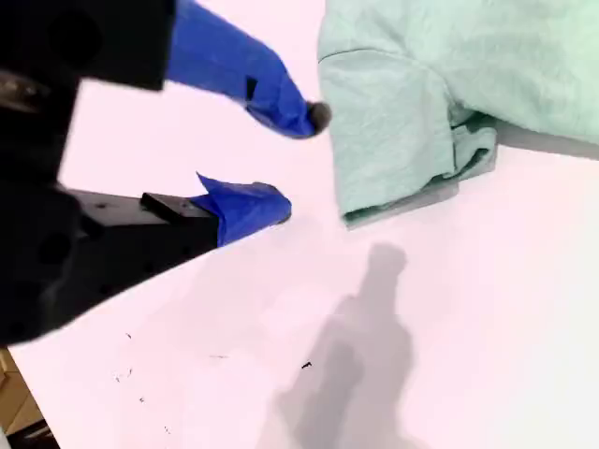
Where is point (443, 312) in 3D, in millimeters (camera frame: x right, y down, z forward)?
(39, 34, 129)

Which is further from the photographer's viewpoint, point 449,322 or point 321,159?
point 321,159

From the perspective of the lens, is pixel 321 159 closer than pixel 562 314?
No

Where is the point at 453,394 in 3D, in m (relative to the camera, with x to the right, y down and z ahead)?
(0.039, 0.057, 0.120)

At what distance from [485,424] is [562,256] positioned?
0.055 m

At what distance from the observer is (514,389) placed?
4.38 inches

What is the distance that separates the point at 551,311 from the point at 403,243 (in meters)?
0.050

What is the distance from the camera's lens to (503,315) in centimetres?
11.8

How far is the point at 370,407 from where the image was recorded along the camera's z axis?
134 mm

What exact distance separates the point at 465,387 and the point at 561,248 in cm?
5.2

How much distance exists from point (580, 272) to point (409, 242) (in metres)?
0.051

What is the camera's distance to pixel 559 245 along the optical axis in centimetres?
11.7

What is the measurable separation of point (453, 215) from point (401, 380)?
62 mm

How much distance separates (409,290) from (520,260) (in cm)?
3.6

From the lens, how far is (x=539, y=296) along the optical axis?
0.115 m

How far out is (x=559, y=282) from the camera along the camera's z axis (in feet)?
0.373

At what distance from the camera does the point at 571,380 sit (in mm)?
104

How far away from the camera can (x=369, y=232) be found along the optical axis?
0.509 feet

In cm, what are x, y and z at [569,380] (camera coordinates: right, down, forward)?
(6.3, 4.6, 10.5)

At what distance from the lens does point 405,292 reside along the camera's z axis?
13.9 centimetres

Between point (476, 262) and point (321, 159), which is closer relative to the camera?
point (476, 262)
